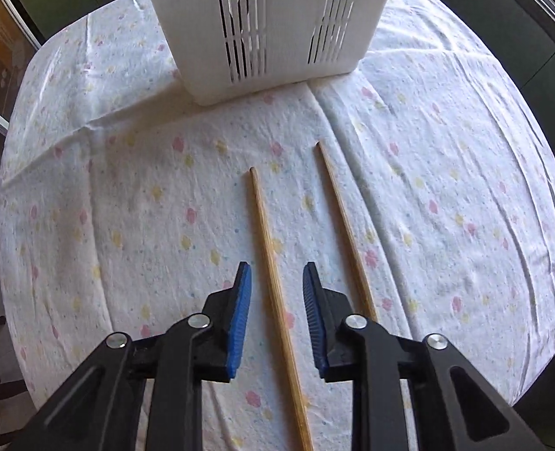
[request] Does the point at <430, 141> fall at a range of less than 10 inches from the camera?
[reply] Yes
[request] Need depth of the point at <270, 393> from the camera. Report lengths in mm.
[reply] 139
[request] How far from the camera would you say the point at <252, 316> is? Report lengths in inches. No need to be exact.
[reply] 6
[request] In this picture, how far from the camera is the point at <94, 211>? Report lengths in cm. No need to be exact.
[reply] 16
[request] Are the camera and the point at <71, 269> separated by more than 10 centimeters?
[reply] Yes
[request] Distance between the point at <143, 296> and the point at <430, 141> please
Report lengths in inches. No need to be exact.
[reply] 9
